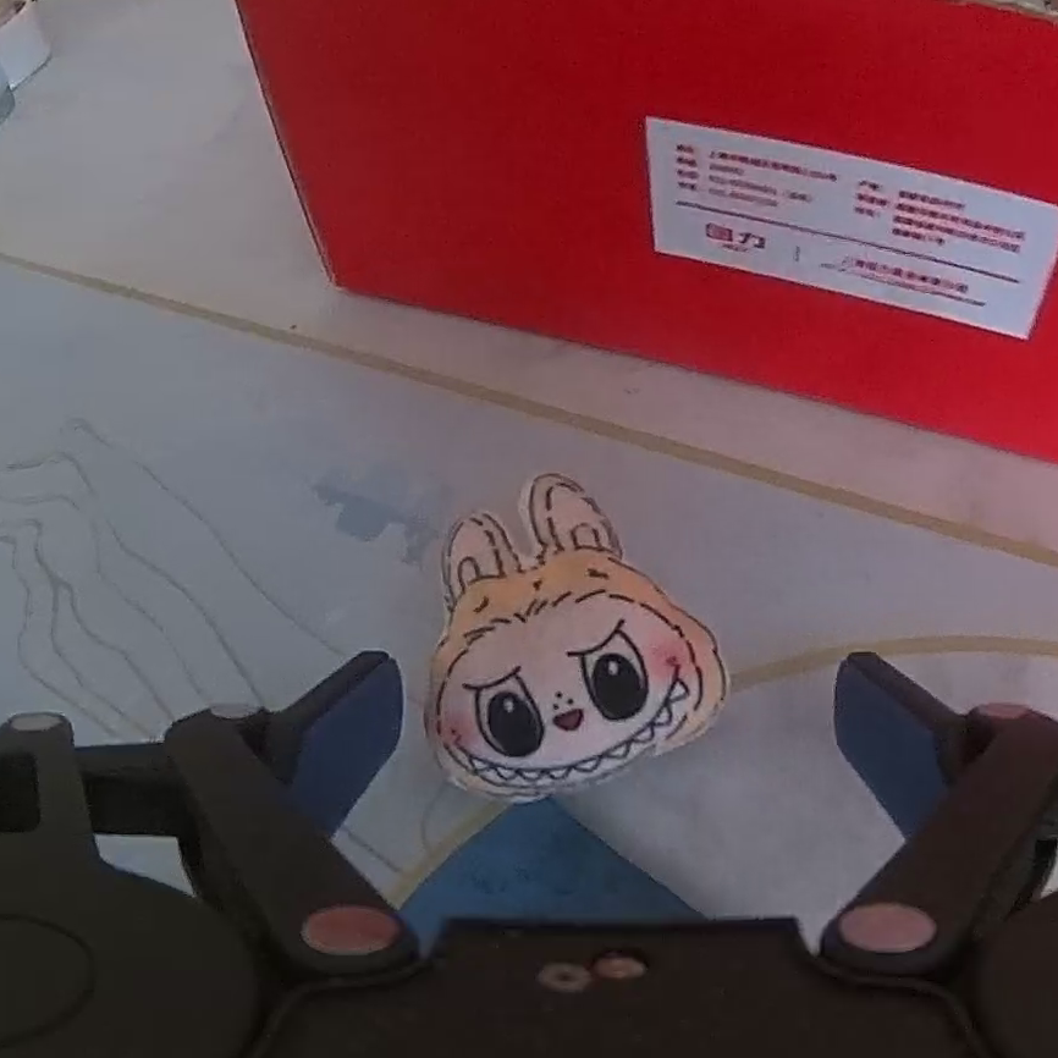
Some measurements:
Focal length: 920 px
(1) What's the actual width across the small cartoon bunny-face charm in inches? Just the number.
Solution: 1.7
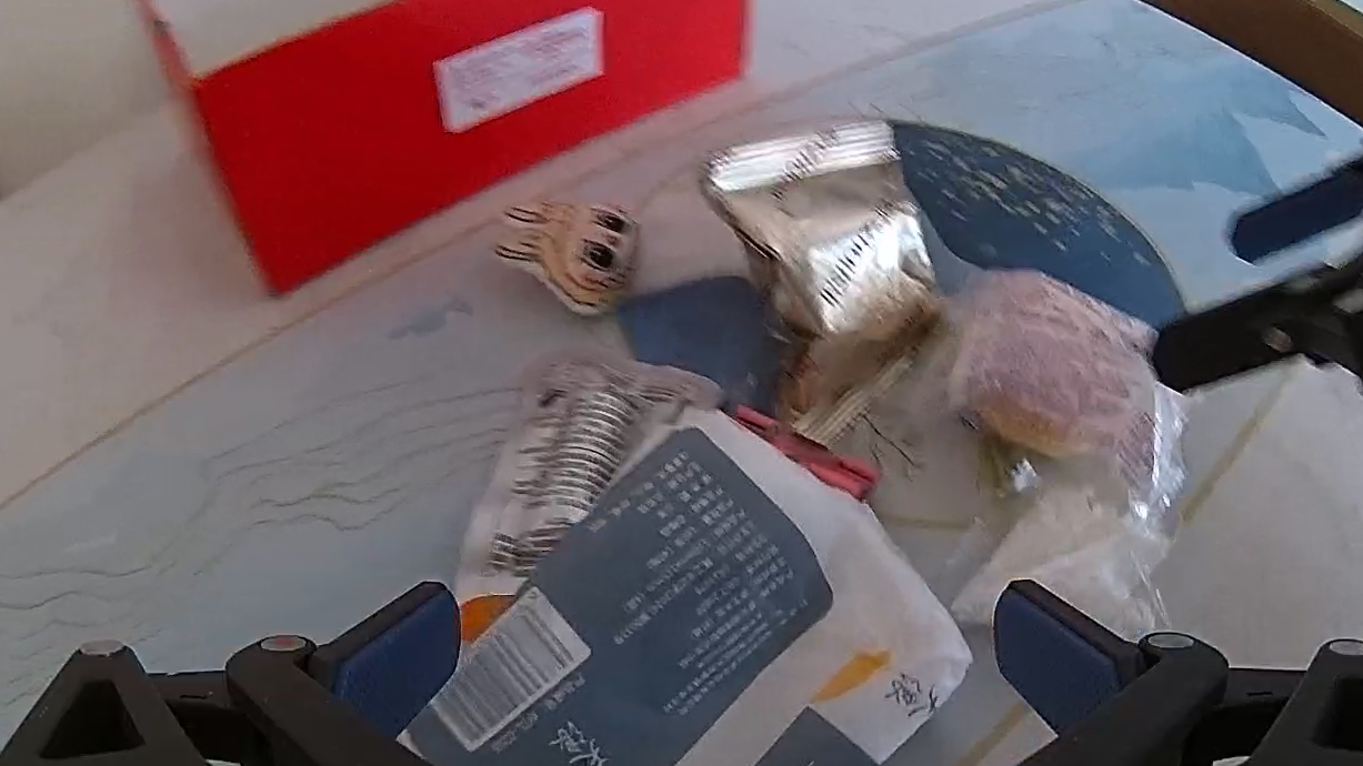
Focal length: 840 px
(2) What's the actual width across the plush charm in inches? Just the number.
Solution: 2.0
